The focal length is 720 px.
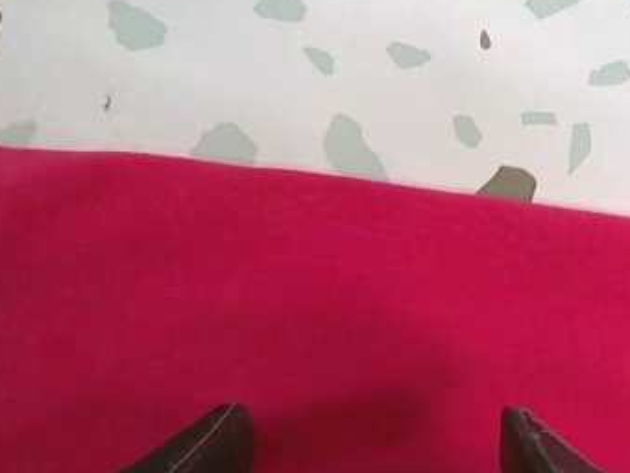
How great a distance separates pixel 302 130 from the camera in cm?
17.8

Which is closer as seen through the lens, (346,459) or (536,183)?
(346,459)

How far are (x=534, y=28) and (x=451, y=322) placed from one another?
0.085 metres

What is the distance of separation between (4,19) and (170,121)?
0.129ft

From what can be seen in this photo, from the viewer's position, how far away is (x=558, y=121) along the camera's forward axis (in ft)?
0.633

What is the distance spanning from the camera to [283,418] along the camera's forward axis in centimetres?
16.1

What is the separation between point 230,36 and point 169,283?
6.0cm

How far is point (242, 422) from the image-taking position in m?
0.142

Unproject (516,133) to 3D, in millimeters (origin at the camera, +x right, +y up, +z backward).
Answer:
(54, 27, -189)

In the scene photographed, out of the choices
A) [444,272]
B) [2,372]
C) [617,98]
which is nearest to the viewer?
[2,372]

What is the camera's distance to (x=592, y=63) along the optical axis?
0.198m

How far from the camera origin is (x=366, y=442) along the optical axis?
6.43 inches

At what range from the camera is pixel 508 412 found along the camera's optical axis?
0.137m

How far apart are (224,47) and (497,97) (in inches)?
2.78

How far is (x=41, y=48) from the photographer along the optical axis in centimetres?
16.8

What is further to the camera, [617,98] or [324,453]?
[617,98]

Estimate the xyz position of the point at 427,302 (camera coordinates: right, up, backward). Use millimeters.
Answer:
(27, -16, -172)

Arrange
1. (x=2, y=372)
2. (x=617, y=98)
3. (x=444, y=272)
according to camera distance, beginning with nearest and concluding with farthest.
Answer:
(x=2, y=372) < (x=444, y=272) < (x=617, y=98)

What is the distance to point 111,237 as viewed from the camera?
16.2cm

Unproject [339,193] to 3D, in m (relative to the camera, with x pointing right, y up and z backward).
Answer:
(0.006, 0.010, -0.173)

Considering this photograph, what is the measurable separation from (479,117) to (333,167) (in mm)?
42

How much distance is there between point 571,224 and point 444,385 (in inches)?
2.16
